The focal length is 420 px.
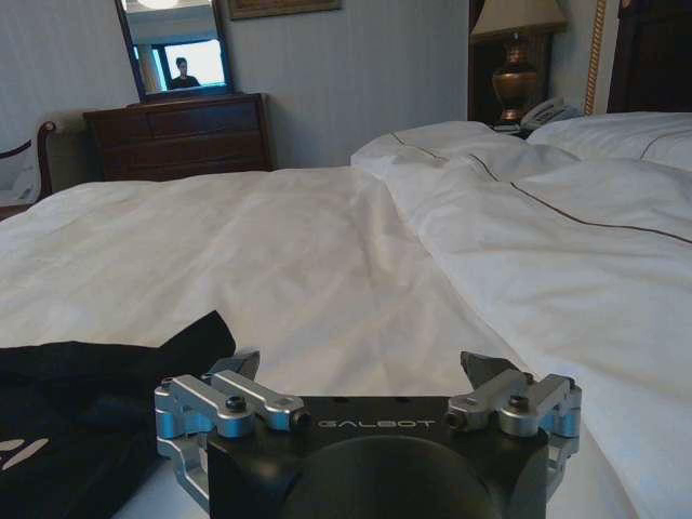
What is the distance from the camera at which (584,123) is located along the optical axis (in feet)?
4.402

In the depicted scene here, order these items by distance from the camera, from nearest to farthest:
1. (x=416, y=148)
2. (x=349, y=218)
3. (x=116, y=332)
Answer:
(x=116, y=332) < (x=349, y=218) < (x=416, y=148)

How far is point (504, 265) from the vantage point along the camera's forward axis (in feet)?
1.485

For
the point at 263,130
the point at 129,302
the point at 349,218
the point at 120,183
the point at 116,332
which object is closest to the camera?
the point at 116,332

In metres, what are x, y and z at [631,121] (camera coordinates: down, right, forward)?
(-0.433, 0.890, 1.285)

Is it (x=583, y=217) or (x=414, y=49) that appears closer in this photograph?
(x=583, y=217)

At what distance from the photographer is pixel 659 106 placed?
1.493 meters

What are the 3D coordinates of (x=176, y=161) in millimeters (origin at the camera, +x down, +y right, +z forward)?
(-683, -1110, 2848)

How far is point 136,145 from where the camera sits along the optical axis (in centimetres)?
279.4

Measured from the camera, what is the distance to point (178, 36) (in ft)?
9.764

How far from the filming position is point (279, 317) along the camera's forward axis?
0.501 m

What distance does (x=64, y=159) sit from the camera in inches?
106.95

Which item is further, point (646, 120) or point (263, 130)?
point (263, 130)

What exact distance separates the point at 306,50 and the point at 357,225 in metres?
2.787

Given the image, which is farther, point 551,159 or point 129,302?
point 551,159

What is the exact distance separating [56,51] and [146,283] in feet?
10.886

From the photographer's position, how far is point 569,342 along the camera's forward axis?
1.071 ft

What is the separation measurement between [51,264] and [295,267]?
1.474 ft

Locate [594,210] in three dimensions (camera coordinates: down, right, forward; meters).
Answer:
(-0.065, 0.313, 0.521)

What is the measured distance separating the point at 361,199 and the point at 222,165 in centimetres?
220.7

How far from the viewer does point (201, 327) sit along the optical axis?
428 millimetres

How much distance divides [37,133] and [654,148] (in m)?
3.008
